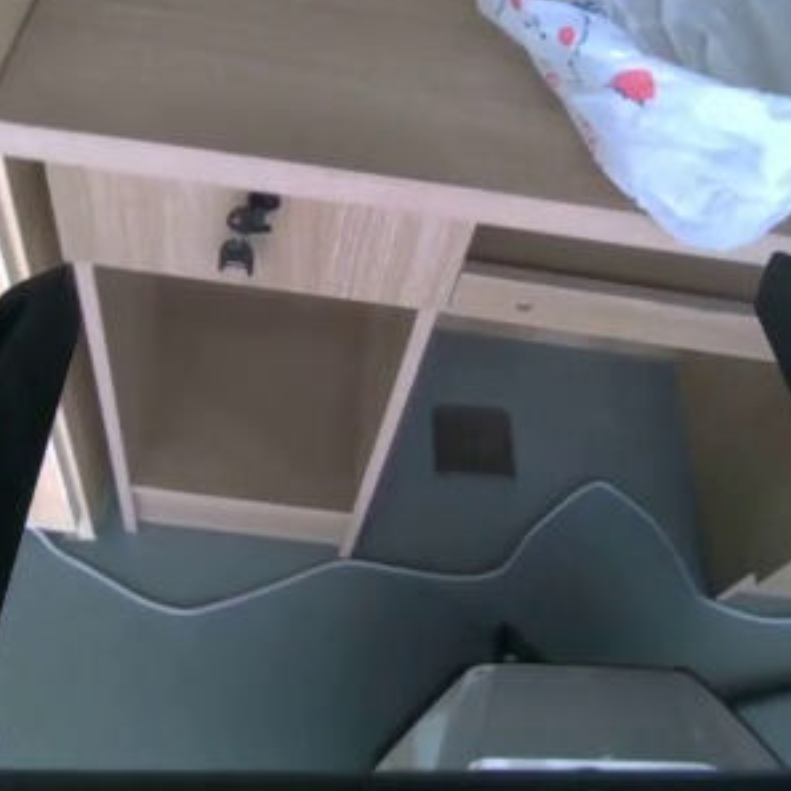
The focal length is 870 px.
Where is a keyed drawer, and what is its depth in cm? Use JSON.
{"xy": [360, 254], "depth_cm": 61.7}
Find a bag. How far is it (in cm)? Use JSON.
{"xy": [685, 6], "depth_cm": 67.6}
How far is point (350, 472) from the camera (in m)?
1.046
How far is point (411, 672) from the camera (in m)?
1.043
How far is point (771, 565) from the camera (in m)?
1.013
